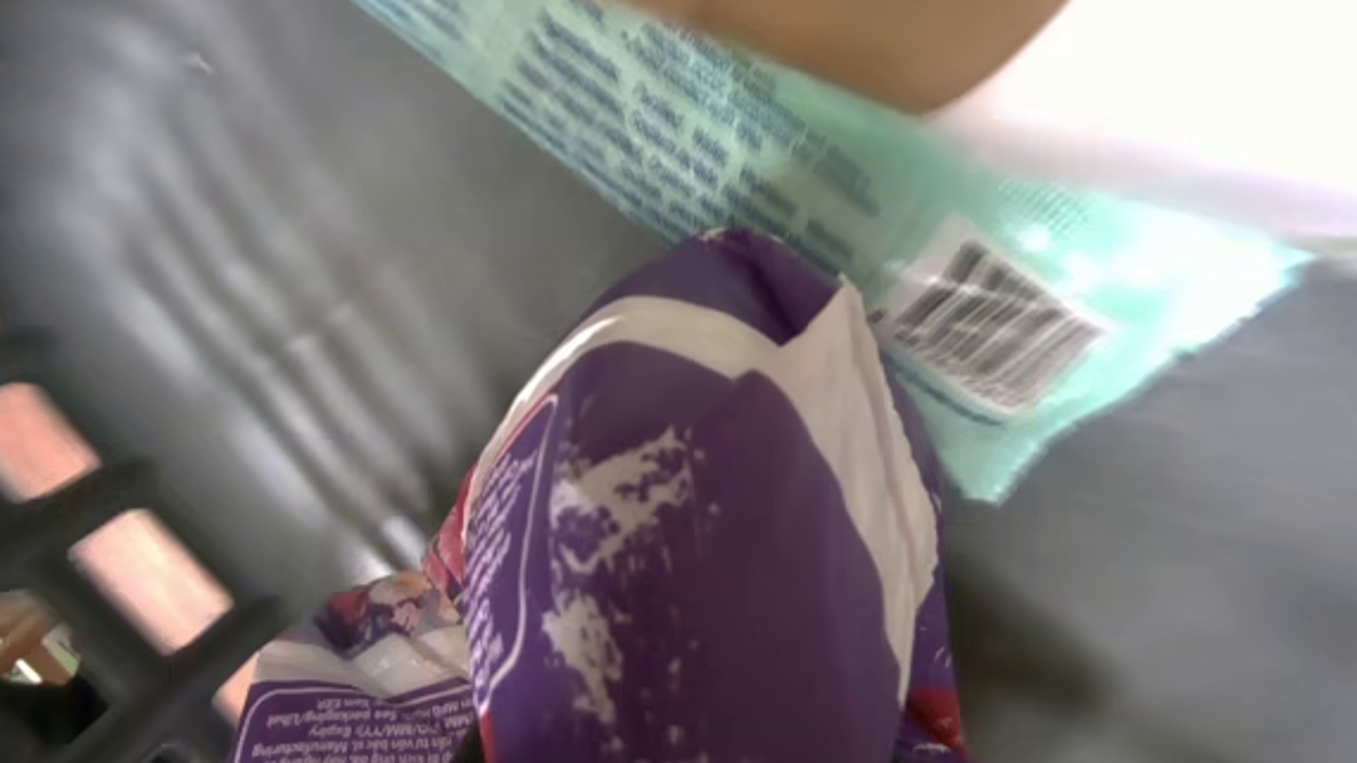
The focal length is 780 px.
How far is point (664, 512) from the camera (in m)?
0.062
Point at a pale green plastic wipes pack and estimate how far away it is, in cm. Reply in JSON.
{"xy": [1044, 288], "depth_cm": 10.2}
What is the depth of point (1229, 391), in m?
0.102
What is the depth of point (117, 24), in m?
0.122
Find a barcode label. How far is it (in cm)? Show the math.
Position in the image: (985, 326)
Edge pixels: (913, 277), (1056, 375)
Apparent size = sqrt((1056 - 913)^2 + (375 - 277)^2) = 173 px
True size ≈ 2.4 cm
Depth = focal length * true size / apparent size = 780 * 2.4 / 173 = 10.8 cm
